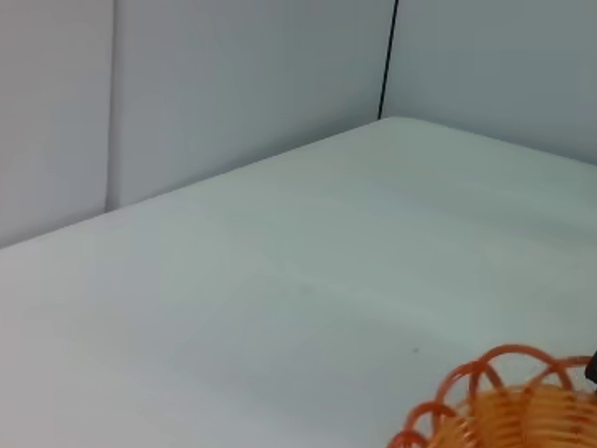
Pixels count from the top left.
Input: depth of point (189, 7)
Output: Roughly 604mm.
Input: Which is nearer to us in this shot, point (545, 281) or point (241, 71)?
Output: The nearer one is point (545, 281).
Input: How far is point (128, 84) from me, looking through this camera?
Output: 575mm from the camera.
